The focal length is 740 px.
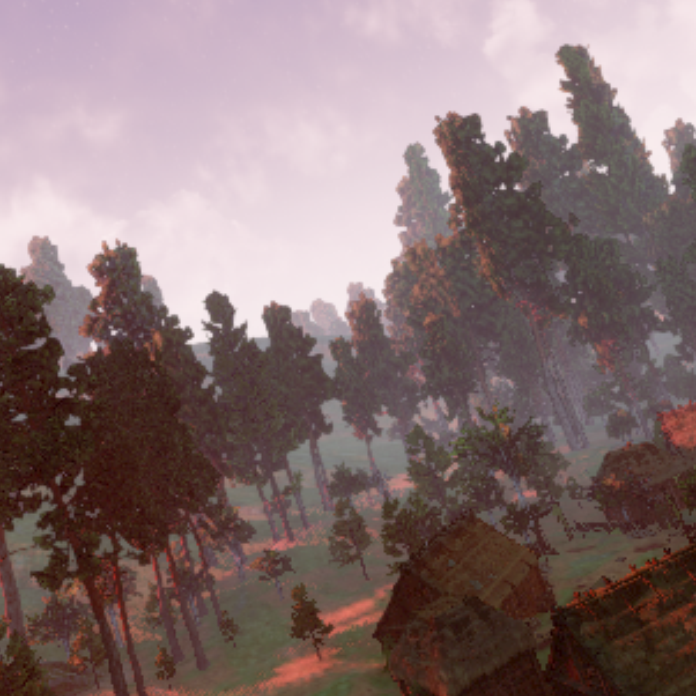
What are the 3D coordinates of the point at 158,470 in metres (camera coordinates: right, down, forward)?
(-17.12, 10.77, 66.53)

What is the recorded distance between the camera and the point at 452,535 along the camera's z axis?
60536 millimetres

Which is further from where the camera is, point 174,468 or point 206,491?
point 206,491

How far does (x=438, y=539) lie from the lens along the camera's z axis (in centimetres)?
5926

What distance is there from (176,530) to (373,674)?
26.9m

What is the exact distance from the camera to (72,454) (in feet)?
176

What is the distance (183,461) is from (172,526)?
826cm

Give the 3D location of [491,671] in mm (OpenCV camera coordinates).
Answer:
(7997, 18238, 44335)

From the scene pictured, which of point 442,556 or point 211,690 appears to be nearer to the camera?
point 442,556

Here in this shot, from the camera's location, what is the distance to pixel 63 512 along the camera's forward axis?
51894 millimetres

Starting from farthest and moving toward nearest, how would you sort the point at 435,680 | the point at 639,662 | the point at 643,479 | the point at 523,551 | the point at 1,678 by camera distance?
the point at 643,479 > the point at 523,551 > the point at 1,678 > the point at 435,680 > the point at 639,662

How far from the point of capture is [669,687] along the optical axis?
35.9 meters

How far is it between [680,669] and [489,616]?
40.2 ft

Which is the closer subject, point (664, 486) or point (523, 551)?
point (523, 551)

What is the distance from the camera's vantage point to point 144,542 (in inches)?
2449

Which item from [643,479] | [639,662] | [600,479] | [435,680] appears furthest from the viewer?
[600,479]

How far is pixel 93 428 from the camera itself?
58.9 meters

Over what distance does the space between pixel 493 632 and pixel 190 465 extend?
1424 inches

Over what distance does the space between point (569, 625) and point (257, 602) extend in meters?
48.9

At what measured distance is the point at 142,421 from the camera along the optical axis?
6864 cm

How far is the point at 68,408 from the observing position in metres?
58.8

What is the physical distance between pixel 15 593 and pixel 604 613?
54.6 meters

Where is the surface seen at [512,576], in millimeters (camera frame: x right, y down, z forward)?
(12219, 17094, 58382)
